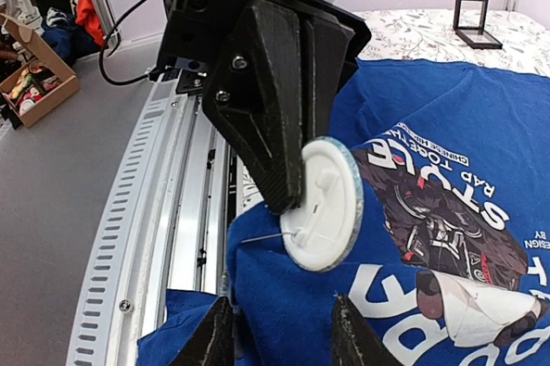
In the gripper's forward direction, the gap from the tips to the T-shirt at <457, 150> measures 195 millimetres.
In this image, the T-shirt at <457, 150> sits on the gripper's right.
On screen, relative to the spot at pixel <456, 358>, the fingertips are higher.
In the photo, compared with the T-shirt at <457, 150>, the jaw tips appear lower.
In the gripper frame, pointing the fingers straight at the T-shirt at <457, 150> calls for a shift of 184 millimetres right and 39 millimetres down.
